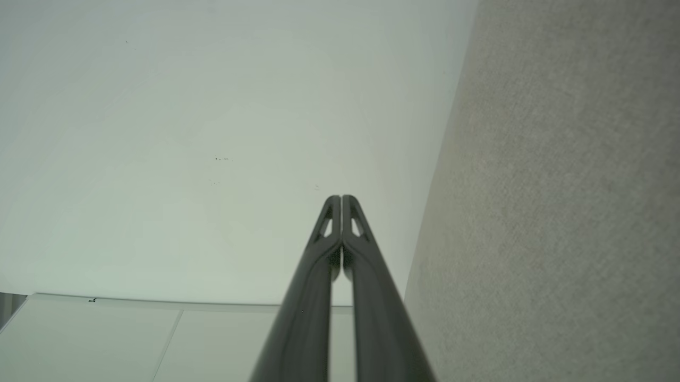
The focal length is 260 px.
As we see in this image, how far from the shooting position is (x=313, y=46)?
0.440m

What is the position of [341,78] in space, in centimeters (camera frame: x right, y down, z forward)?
(0.5, -19.7, 46.1)

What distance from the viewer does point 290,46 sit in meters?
0.439

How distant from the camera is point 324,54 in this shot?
1.458 ft

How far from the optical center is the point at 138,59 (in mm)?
443

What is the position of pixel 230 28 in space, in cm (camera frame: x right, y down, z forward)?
(-18.1, -26.9, 42.6)

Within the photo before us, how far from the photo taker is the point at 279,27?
0.428 metres

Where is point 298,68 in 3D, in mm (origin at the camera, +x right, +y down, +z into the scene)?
(-70, -212, 454)

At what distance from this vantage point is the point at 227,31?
1.404 feet

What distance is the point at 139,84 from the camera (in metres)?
0.462

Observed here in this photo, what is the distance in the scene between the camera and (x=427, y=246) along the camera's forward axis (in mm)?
423

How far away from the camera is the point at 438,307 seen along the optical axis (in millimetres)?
365
